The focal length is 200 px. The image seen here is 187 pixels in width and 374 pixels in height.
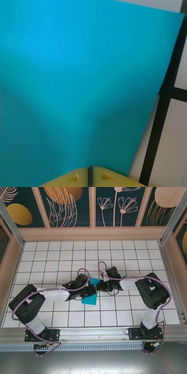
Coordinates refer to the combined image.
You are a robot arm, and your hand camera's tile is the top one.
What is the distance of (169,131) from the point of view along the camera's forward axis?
2.81 inches

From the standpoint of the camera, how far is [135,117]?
78mm

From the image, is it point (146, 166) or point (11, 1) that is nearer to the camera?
point (146, 166)

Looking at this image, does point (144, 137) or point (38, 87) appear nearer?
point (144, 137)

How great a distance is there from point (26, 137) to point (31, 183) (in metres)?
0.034

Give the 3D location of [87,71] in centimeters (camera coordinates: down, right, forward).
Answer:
(-0.9, -0.3, 8.7)

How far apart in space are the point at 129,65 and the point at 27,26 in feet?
0.208

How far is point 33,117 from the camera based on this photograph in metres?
0.119

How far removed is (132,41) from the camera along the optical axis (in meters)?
0.074

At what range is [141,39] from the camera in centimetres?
7.2

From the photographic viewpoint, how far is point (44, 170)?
4.70 inches

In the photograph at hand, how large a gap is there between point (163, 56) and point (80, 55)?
3.6 cm

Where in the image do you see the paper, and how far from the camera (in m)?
[76, 93], 0.093 m

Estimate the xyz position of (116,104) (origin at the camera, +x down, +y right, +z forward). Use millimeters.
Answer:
(5, 9, 81)

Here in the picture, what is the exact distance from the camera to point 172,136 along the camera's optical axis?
2.79 inches

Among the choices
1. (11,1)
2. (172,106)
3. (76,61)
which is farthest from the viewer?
(11,1)

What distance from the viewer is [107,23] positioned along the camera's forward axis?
0.079 meters

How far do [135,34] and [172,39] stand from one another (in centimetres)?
1.3
